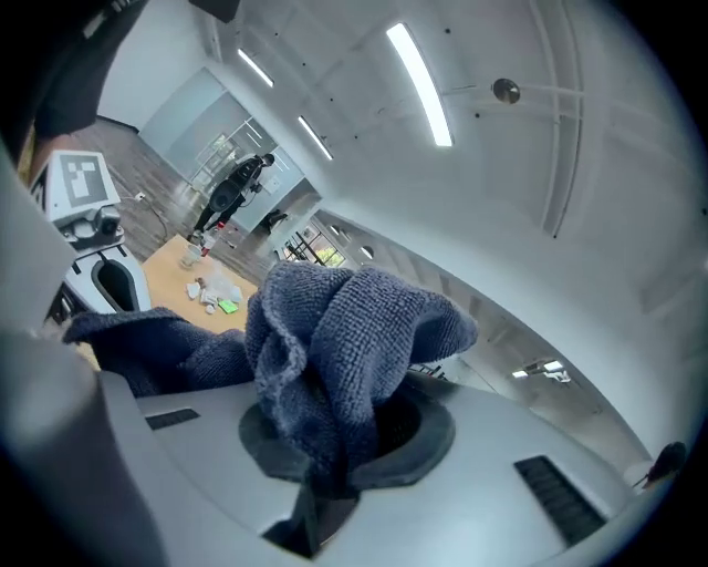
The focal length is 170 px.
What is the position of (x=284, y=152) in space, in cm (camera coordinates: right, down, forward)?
(-189.3, -366.4, 391.3)

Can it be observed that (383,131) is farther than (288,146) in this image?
No

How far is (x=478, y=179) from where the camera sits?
1946 millimetres

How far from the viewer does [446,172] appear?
234.2cm

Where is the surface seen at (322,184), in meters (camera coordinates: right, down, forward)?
(-0.903, -3.030, 4.824)

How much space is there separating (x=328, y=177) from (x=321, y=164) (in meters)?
0.477

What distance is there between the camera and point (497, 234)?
1794 mm

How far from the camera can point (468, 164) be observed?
1.900 meters

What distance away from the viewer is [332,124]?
135.21 inches

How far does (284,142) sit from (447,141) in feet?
14.764

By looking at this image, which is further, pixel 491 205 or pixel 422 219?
pixel 422 219

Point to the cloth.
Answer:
(343, 354)

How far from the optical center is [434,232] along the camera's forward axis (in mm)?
2413

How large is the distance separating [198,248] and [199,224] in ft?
0.399

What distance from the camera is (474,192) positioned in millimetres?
2161

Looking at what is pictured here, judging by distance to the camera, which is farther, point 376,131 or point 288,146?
point 288,146

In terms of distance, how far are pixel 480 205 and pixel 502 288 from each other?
4.620 ft

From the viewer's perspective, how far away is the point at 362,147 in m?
3.520
